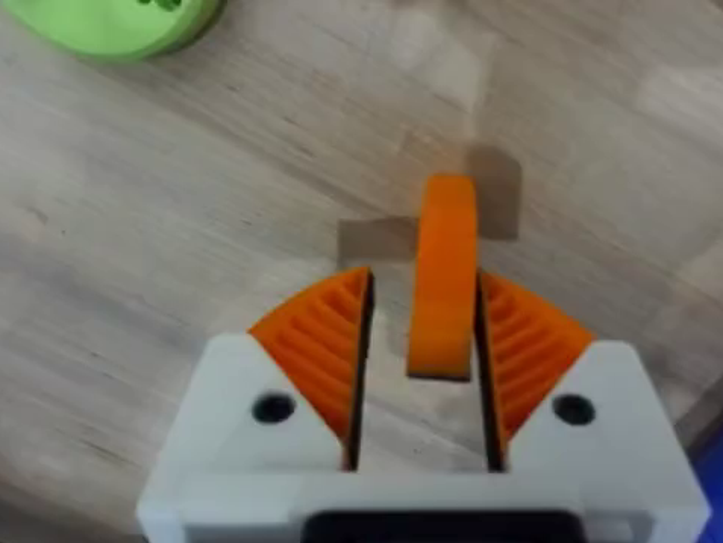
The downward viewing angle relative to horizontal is 64°.
